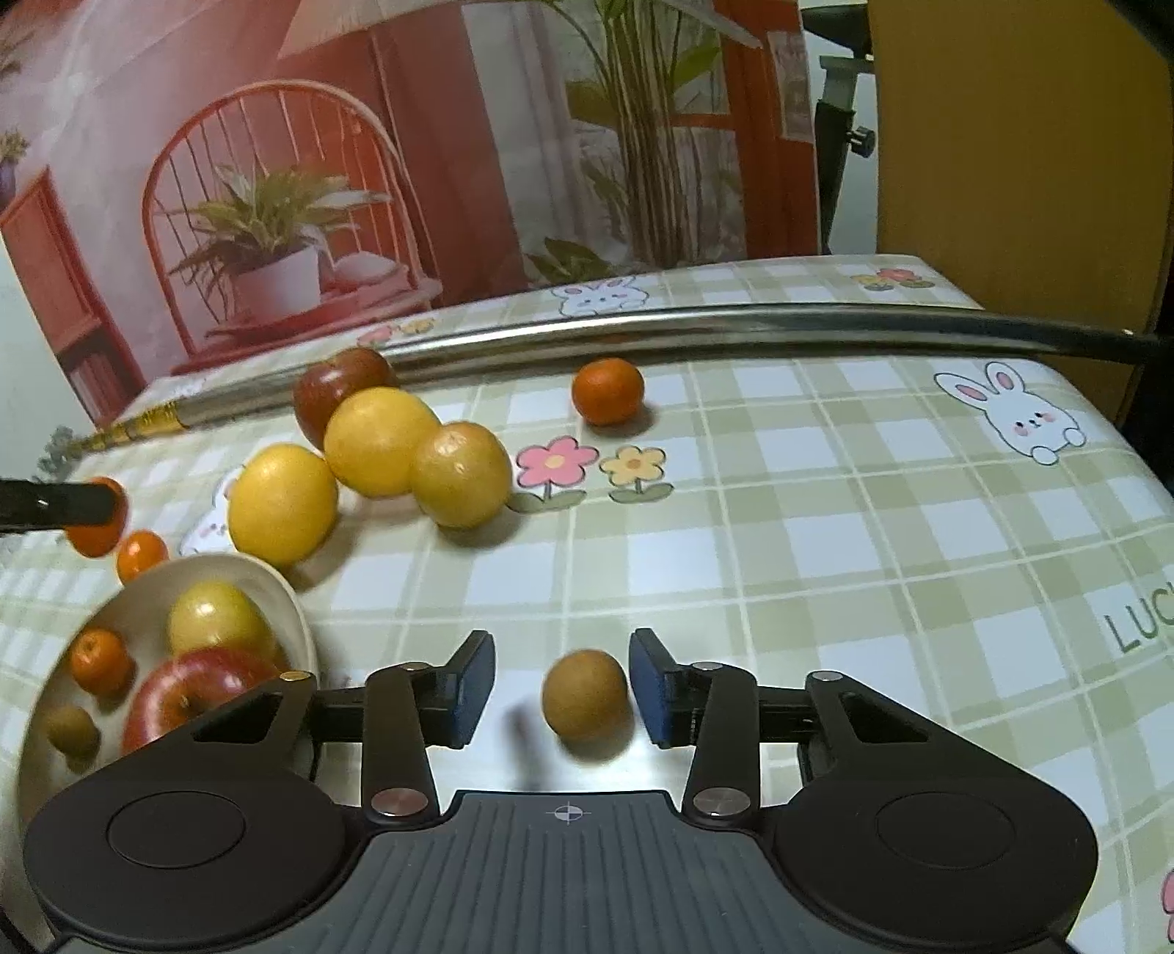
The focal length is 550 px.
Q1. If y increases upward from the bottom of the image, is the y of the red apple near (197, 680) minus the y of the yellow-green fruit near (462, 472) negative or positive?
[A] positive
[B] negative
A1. B

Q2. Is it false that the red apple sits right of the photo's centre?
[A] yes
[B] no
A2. A

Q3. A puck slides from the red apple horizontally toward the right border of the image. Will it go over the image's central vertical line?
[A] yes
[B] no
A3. A

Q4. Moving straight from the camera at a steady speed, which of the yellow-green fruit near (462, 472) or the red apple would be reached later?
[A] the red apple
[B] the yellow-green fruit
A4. B

